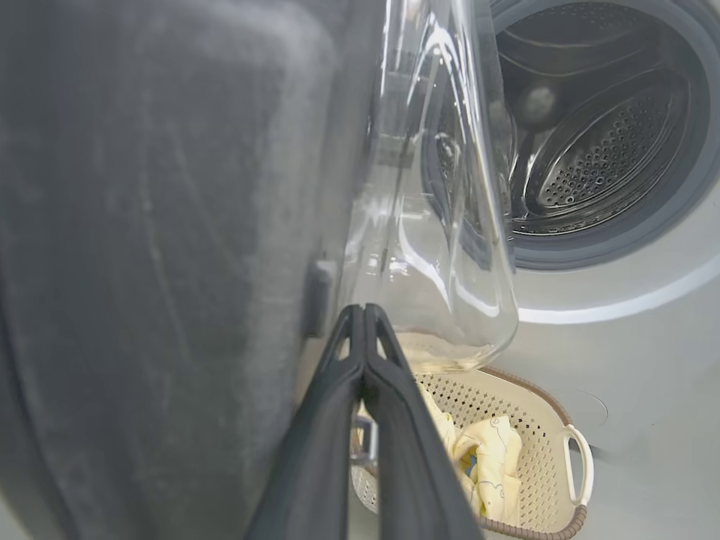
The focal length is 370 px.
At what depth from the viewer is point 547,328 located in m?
0.51

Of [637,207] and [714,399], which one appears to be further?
[714,399]

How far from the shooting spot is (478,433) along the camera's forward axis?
1.694ft

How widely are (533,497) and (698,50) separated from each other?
52.7 centimetres

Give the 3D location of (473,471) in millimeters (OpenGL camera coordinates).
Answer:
(149, -264, -486)

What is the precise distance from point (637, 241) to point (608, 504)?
0.41m

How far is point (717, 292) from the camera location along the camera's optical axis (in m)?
0.40

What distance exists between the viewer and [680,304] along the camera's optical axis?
1.390 feet

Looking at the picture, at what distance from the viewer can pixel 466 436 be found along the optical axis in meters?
0.52

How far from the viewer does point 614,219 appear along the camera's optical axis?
437mm

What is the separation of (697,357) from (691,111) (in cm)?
30.2

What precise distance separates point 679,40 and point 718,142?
107 mm

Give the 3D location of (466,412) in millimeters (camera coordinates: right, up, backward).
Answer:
(168, -225, -583)

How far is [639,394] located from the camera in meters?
0.51

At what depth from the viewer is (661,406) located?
0.50 meters

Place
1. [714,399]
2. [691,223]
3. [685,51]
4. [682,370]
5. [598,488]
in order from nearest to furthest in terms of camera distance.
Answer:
[685,51] < [691,223] < [682,370] < [598,488] < [714,399]

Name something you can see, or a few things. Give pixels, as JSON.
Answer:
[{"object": "glass", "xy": [436, 225]}]

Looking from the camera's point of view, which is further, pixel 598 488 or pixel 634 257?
pixel 598 488
